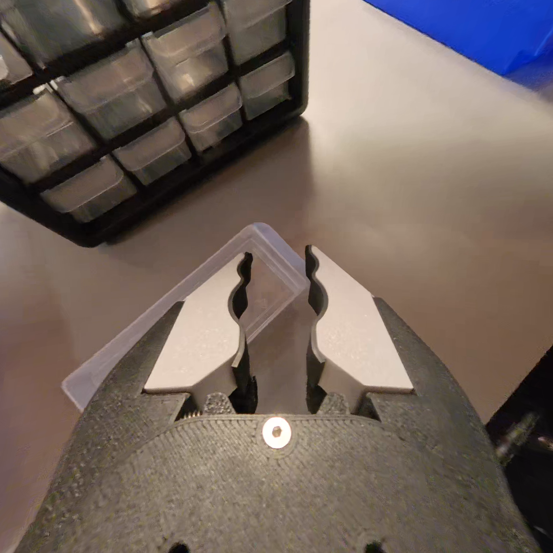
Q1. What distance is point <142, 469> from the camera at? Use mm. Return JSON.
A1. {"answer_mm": 45}

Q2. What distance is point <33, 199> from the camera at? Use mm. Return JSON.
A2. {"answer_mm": 163}

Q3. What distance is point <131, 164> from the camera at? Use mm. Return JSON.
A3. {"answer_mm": 188}

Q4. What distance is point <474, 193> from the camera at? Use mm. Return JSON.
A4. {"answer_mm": 201}

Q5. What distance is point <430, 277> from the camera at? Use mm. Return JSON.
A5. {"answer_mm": 178}

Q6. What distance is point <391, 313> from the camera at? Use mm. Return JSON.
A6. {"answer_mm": 87}

